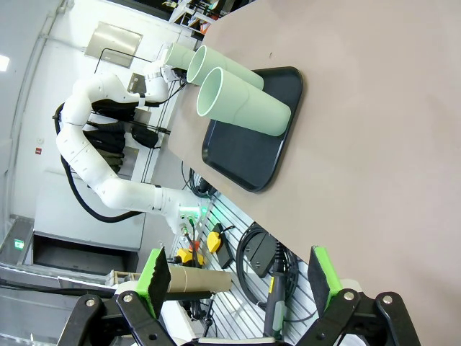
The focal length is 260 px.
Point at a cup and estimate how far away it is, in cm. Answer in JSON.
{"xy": [227, 100], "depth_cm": 39.0}
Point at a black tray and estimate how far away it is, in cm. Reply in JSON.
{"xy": [243, 154], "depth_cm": 58.2}
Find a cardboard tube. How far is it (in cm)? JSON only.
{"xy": [188, 279], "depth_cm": 69.0}
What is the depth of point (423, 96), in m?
0.256
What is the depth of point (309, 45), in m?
0.455
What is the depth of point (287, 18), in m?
0.533
